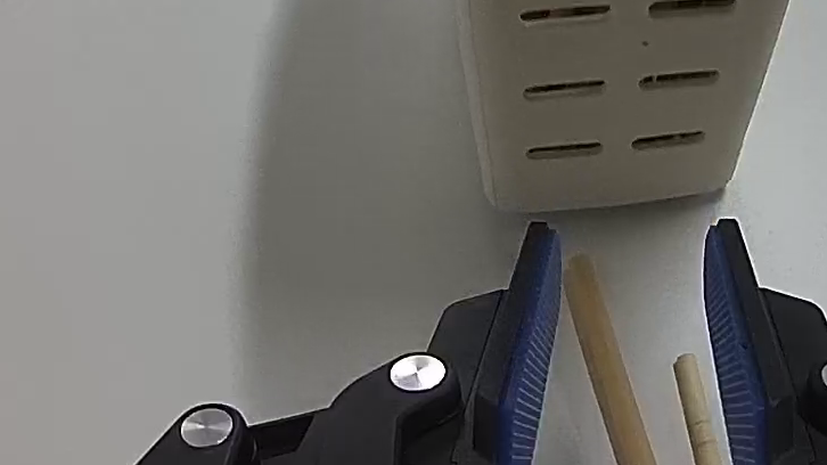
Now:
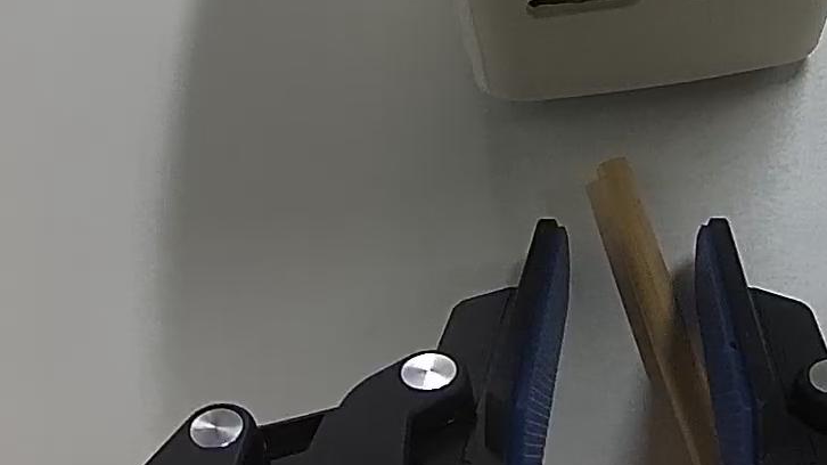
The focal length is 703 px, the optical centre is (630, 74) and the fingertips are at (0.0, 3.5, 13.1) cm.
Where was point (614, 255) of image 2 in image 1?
[580, 330]
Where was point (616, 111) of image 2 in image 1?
[589, 220]
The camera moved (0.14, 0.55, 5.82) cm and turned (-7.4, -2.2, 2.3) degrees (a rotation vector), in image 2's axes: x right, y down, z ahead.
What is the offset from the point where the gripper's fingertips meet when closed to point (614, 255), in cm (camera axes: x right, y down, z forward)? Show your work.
Same point in image 1: (580, 330)
Lens distortion: too large to triangulate
Depth by eye ≈ 11.9 cm
Right of the camera = (x − centre x) × depth ÷ focal length = (614 − 630) × 11.9 ÷ 703 = -0.3 cm
Down from the camera = (y − centre y) × depth ÷ focal length = (255 − 74) × 11.9 ÷ 703 = 3.1 cm
Offset = (right, down, depth) − fingertips = (-0.3, 3.1, 11.9) − (0.0, 3.5, 13.1) = (-0.3, -0.4, -1.2) cm
Is that point where the fingertips would close? yes
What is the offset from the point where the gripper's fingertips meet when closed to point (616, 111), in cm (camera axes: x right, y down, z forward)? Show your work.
Same point in image 1: (589, 220)
Lens distortion: too large to triangulate
Depth by eye ≈ 13.7 cm
Right of the camera = (x − centre x) × depth ÷ focal length = (616 − 630) × 13.7 ÷ 703 = -0.3 cm
Down from the camera = (y − centre y) × depth ÷ focal length = (111 − 74) × 13.7 ÷ 703 = 0.7 cm
Offset = (right, down, depth) − fingertips = (-0.3, 0.7, 13.7) − (0.0, 3.5, 13.1) = (-0.3, -2.8, 0.6) cm
Is that point where the fingertips would close? no
